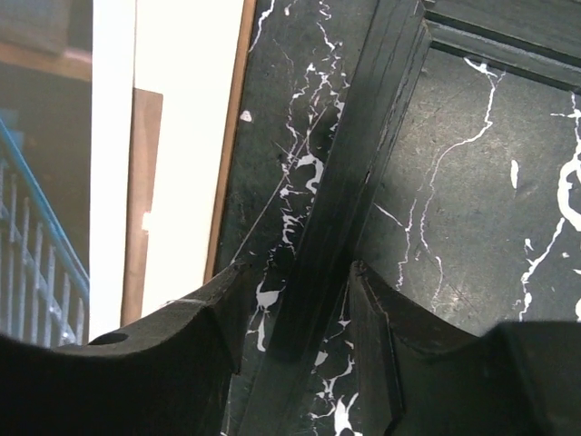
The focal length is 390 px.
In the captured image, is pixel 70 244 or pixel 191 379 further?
pixel 70 244

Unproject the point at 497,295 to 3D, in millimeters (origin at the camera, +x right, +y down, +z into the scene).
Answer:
(82, 31, 150)

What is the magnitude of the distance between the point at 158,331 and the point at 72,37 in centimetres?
12.8

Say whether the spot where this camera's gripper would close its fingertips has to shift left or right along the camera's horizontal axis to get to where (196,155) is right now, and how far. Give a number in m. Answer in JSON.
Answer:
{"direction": "left", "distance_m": 0.039}

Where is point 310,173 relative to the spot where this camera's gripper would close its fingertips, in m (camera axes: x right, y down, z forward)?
(0.005, -0.036, 0.002)

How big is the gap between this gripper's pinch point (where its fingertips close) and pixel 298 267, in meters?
0.010

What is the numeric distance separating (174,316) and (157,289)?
86 millimetres

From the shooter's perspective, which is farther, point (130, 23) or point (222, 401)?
point (130, 23)

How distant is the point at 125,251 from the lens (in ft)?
0.552

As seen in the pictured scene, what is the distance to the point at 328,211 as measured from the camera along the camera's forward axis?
5.97 inches

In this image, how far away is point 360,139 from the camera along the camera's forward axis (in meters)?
0.144

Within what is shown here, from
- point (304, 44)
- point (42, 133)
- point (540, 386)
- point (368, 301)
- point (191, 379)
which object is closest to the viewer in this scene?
point (540, 386)

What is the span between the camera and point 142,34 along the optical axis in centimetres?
14.8

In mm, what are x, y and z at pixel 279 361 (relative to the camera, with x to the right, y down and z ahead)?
(-5, 62, 170)

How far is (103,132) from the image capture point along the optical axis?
0.518 ft

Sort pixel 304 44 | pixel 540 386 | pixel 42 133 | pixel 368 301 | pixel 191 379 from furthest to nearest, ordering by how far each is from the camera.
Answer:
pixel 42 133, pixel 304 44, pixel 368 301, pixel 191 379, pixel 540 386

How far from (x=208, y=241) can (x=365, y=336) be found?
82 millimetres

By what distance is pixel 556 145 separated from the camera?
0.442 feet

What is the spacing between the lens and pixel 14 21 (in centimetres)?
15.5

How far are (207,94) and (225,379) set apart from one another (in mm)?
99

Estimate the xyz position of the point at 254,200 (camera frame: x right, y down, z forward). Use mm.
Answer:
(-14, -7, 158)

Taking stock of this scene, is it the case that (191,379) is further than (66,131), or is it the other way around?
(66,131)

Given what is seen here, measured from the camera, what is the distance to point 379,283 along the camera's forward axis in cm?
11.2

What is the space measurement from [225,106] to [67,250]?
0.093 m

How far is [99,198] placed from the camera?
165 millimetres

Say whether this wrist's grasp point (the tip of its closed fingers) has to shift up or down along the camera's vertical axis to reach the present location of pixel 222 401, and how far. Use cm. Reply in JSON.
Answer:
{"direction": "down", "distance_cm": 2.9}
